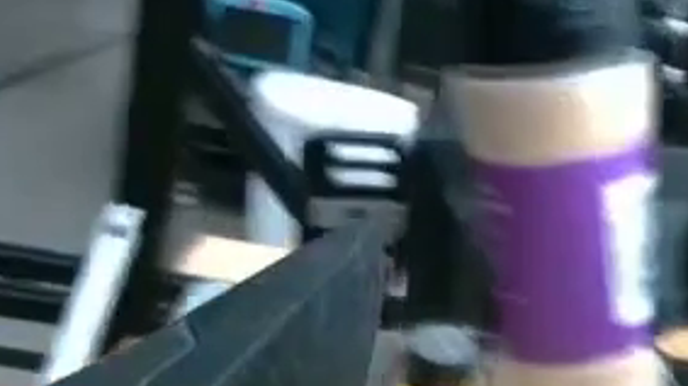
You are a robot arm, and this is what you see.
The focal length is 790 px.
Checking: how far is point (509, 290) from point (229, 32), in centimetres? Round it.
Best guess: 241 cm.
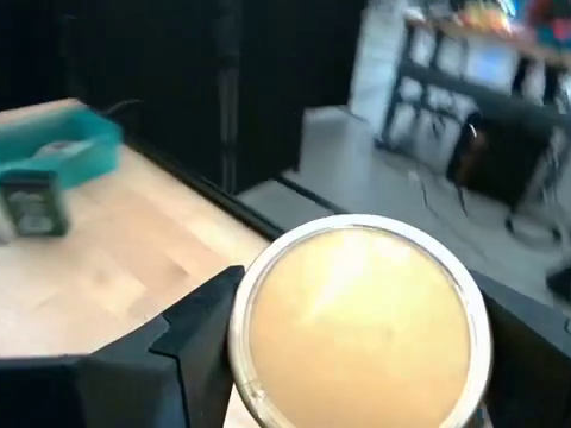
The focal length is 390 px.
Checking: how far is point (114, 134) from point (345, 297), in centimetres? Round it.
Best guess: 60 cm.
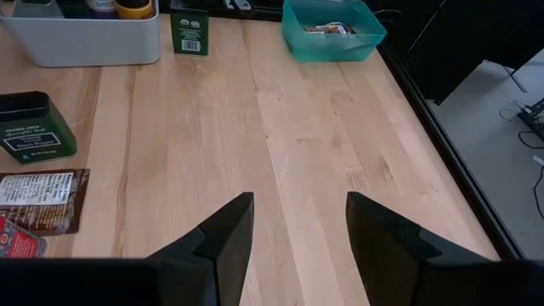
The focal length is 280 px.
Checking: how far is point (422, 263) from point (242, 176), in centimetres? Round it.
Best guess: 32 cm.
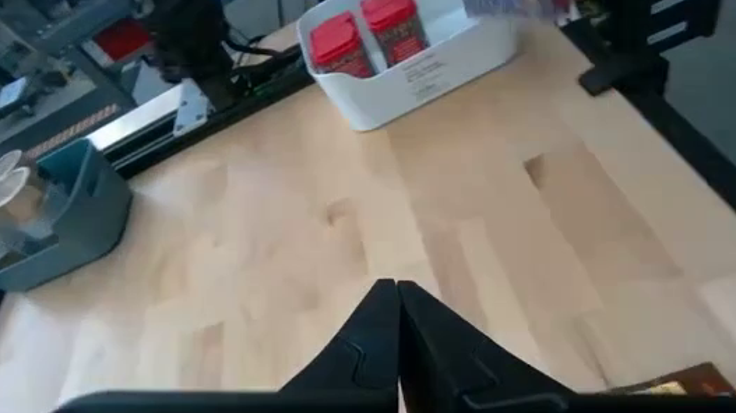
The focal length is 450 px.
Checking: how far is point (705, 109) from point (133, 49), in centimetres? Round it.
Best guess: 224 cm.
